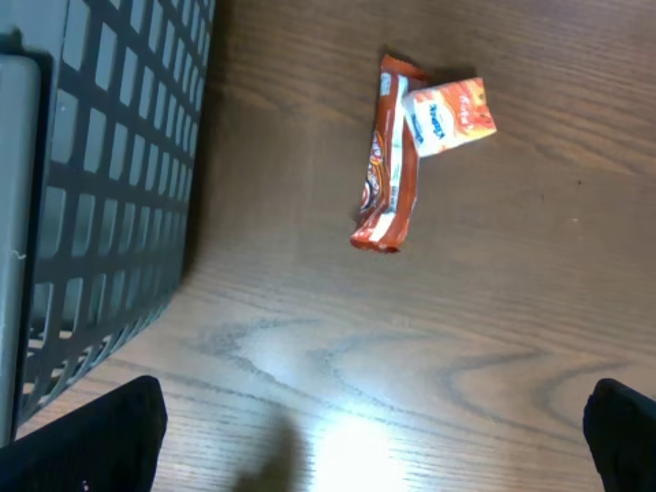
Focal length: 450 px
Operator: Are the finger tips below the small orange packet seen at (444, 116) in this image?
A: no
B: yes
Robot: B: yes
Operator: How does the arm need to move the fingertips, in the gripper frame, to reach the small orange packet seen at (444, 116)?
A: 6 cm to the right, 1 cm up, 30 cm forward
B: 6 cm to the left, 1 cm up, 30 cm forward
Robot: A: 6 cm to the right, 1 cm up, 30 cm forward
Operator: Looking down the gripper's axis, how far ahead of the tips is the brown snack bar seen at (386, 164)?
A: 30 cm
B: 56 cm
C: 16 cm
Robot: A: 30 cm
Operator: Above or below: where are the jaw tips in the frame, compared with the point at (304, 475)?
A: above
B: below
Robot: A: above
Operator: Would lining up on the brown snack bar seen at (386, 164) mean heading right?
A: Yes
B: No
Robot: A: Yes
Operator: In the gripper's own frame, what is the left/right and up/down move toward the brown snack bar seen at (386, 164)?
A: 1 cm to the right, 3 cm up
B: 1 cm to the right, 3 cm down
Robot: B: 1 cm to the right, 3 cm down
